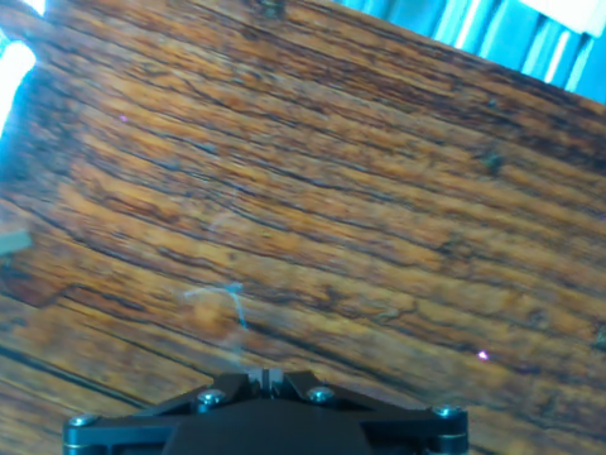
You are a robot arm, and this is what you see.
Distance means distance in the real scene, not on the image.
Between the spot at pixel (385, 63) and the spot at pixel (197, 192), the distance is 18.3cm.
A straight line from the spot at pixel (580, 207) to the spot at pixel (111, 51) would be 40.0cm long.
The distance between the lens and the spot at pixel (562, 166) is 48.3cm.
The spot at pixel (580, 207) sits 48.6cm from the camera.
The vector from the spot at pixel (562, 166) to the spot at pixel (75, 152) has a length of 39.5cm.
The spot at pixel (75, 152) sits 44.0cm from the camera.
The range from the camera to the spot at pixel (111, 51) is 43.9cm.
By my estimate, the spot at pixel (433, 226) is 47.4cm from the camera.
